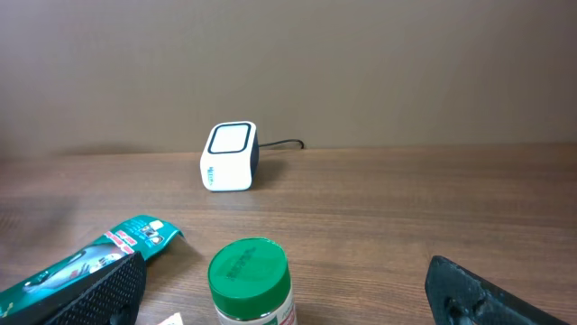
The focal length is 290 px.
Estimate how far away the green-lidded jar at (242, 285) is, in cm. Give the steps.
True size ~ 6.1 cm
Edge pixels: (211, 289), (291, 279)
Apparent size = sqrt((291 - 211)**2 + (289 - 279)**2) = 81 px
Distance = focal length * true size / apparent size = 290 * 6.1 / 81 = 21.8 cm
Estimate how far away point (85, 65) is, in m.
0.66
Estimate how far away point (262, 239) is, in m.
0.26
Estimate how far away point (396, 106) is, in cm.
56.4
